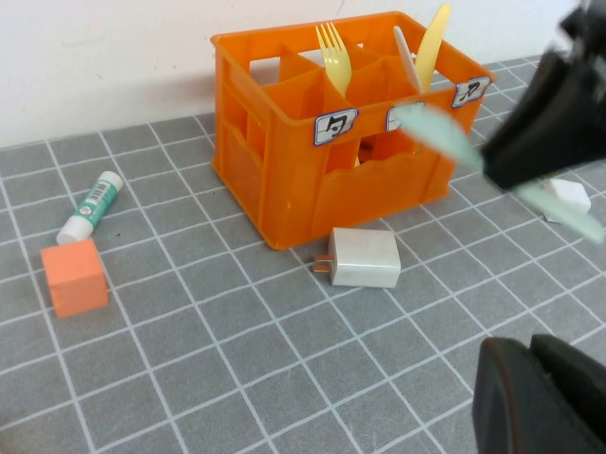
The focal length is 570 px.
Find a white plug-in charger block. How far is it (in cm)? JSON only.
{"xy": [365, 258], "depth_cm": 46.5}
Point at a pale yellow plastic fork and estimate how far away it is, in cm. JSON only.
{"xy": [333, 59], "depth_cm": 49.2}
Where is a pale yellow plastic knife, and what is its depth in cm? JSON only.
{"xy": [435, 36], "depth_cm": 49.1}
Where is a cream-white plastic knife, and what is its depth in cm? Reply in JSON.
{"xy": [404, 56], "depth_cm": 48.6}
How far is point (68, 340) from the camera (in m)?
0.41
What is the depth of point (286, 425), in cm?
38.1
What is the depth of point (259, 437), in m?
0.37
